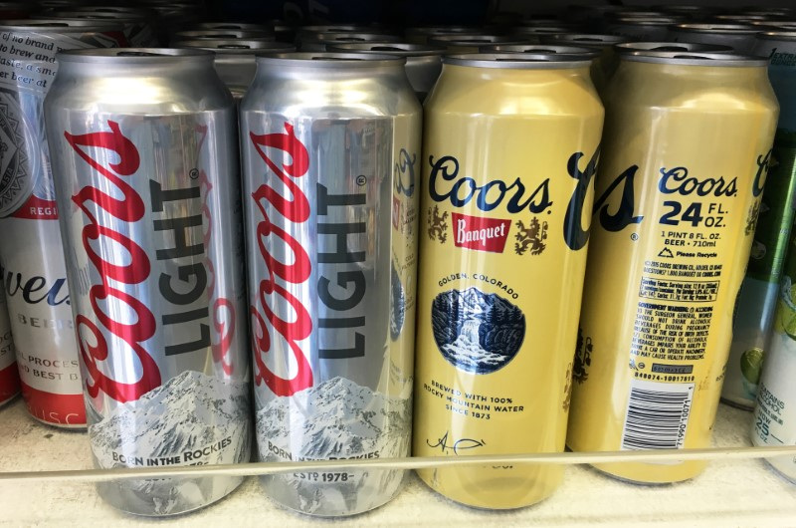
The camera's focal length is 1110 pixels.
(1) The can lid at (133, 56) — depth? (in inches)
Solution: about 16.8 inches
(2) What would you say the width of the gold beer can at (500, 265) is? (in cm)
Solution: about 6.8 centimeters
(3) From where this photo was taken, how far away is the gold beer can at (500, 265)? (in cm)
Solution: about 45.5 centimeters
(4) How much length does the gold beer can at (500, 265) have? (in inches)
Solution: about 7.3 inches
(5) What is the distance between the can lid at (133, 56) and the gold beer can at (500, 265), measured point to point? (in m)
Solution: about 0.167 meters
